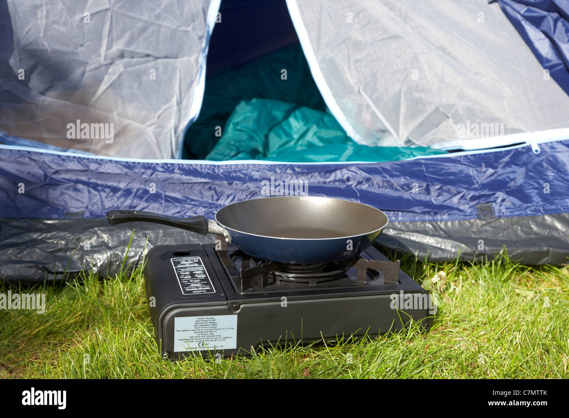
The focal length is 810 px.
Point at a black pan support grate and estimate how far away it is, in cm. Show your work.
Location: (305, 273)
Edge pixels: (225, 264), (397, 273)
Apparent size = √((397 − 225)² + (273 − 264)²) = 172 px
True size ≈ 21.1 cm
Depth = focal length × true size ÷ apparent size = 810 × 21.1 ÷ 172 = 99.4 cm
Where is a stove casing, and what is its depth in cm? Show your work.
Location: (269, 308)
Edge pixels: (149, 301), (431, 314)
Apparent size = √((431 − 149)² + (314 − 301)²) = 282 px
True size ≈ 33.8 cm
Depth = focal length × true size ÷ apparent size = 810 × 33.8 ÷ 282 = 97.1 cm
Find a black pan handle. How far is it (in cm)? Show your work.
Location: (159, 218)
Edge pixels: (106, 215), (206, 225)
Apparent size = √((206 − 106)² + (225 − 215)²) = 100 px
True size ≈ 12.5 cm
Depth = focal length × true size ÷ apparent size = 810 × 12.5 ÷ 100 = 101.2 cm
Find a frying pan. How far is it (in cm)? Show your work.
Location: (284, 228)
Edge pixels: (106, 217), (379, 230)
Apparent size = √((379 − 106)² + (230 − 217)²) = 273 px
True size ≈ 35.7 cm
Depth = focal length × true size ÷ apparent size = 810 × 35.7 ÷ 273 = 105.9 cm
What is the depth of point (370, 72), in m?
1.38
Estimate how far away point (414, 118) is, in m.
1.38
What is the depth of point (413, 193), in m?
1.29
